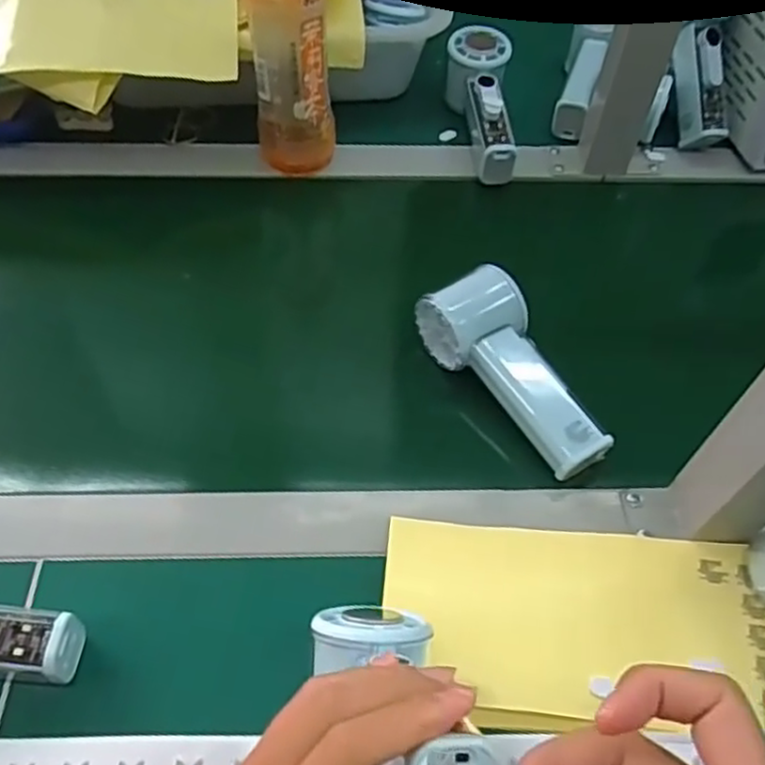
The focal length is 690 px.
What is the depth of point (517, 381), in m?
0.426
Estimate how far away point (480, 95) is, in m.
0.593
